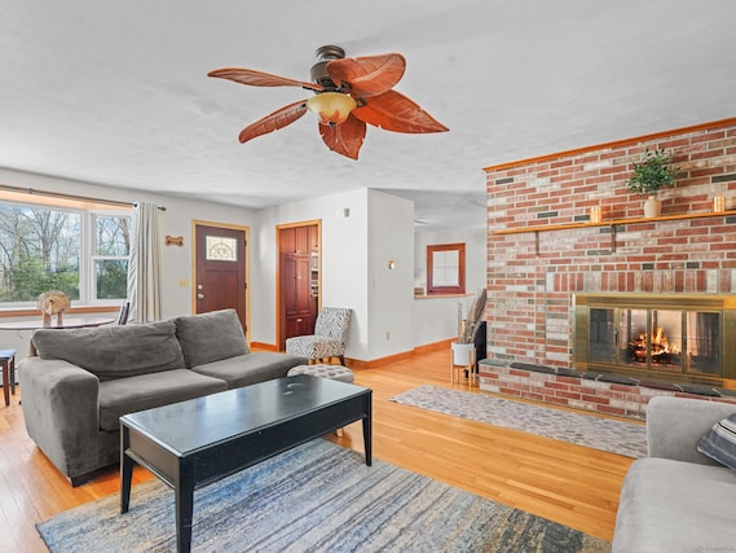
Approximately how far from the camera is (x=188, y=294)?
18.5ft

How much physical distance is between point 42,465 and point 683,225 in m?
4.90

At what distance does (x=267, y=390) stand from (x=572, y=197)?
320 cm

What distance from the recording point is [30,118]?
2746 mm

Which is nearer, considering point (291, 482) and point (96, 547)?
point (96, 547)

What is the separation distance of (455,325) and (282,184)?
14.0 ft

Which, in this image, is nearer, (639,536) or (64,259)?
(639,536)

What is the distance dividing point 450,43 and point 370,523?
7.71ft

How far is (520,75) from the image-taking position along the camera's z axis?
90.8 inches

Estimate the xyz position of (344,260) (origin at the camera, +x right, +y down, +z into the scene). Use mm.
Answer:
(-330, -214, 5366)

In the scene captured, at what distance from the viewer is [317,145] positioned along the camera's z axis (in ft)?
11.2

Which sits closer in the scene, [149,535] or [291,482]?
[149,535]

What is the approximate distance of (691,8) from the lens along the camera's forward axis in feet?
5.74

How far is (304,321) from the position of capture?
6.32 m

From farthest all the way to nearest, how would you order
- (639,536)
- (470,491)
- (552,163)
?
(552,163) > (470,491) > (639,536)

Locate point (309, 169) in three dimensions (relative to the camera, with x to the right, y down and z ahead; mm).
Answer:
(-625, -1139, 4141)

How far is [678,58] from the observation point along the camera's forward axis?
84.5 inches

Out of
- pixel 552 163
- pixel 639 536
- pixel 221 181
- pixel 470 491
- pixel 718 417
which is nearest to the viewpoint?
pixel 639 536

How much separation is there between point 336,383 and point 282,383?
352mm

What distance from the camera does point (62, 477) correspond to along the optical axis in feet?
7.24

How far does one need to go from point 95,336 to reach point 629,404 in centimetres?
419

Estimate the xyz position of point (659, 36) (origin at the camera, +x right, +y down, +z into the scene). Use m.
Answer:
(1.40, -1.15, 1.95)

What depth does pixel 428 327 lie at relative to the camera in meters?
6.54
